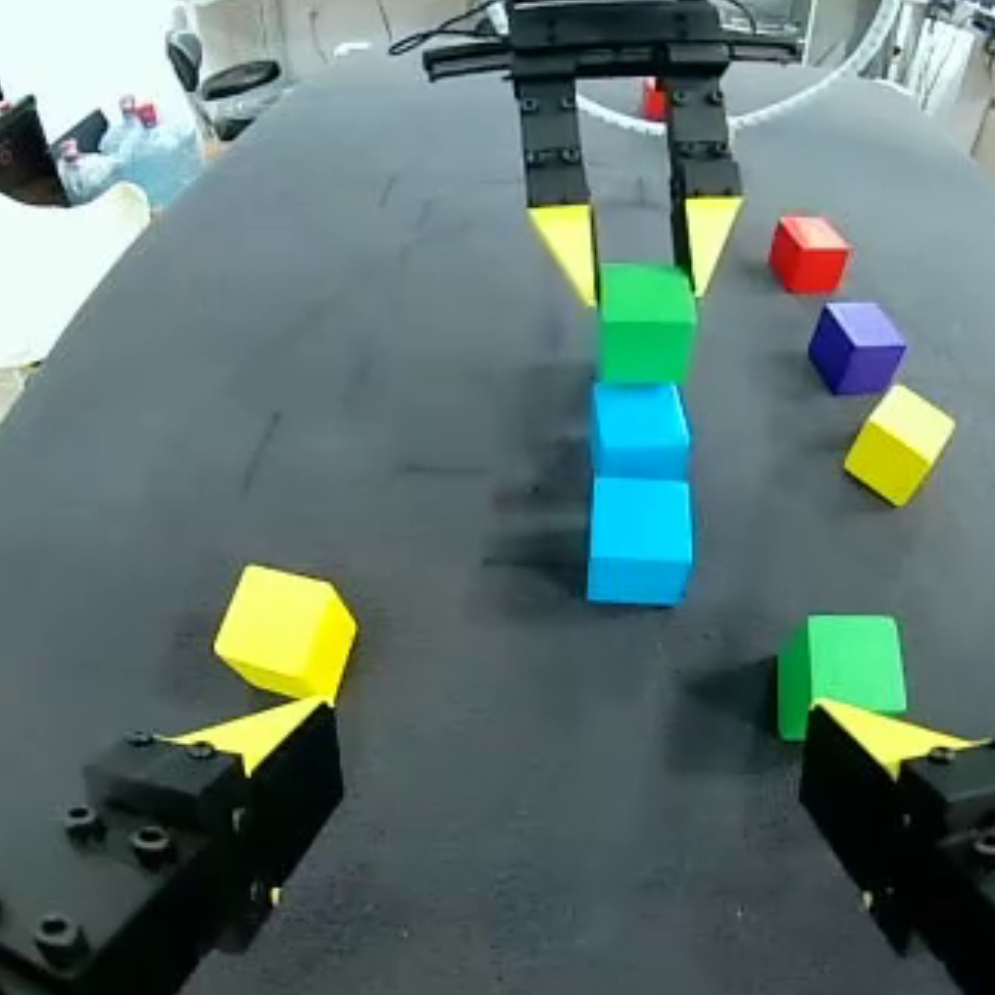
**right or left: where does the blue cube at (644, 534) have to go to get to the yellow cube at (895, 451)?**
right

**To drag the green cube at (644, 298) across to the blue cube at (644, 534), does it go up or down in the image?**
down

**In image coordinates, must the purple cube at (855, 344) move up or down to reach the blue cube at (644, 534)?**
down

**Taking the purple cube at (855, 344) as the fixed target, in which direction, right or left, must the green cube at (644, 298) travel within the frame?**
right

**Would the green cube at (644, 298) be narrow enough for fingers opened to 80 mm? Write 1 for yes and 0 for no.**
1

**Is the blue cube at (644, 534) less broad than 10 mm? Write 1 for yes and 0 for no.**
0

